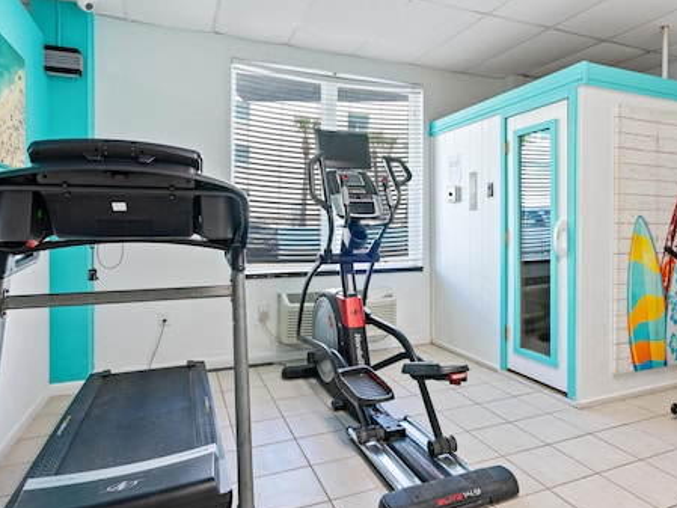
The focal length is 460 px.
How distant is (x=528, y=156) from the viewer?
11.4 ft

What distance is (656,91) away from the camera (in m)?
3.09

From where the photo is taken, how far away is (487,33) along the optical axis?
382 centimetres

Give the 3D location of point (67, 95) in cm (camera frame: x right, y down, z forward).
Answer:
(-199, -117, 359)

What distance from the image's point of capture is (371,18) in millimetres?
3597

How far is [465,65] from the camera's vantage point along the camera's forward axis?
4.57 meters

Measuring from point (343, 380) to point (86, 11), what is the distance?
3234mm

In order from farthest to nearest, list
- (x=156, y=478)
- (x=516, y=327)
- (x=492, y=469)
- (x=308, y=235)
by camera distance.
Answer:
(x=308, y=235)
(x=516, y=327)
(x=492, y=469)
(x=156, y=478)

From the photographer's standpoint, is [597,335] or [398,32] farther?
[398,32]

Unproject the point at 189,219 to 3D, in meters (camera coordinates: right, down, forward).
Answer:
(-0.50, -0.12, 1.59)

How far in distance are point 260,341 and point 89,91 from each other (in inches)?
93.7

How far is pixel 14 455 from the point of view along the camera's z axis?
8.37 feet

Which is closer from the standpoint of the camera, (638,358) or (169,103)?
(638,358)

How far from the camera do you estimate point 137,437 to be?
6.87 ft

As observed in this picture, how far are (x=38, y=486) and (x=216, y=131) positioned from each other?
2963mm

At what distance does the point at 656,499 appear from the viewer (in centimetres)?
191

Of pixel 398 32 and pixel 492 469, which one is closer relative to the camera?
pixel 492 469

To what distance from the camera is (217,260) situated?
158 inches

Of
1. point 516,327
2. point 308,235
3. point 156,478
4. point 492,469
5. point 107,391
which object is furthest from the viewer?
point 308,235

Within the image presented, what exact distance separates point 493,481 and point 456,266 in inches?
102

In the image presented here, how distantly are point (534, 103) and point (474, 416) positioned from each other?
2.26 meters

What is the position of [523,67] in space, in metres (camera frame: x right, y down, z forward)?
(1.88, -1.89, 4.55)

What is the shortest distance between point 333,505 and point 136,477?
811 mm
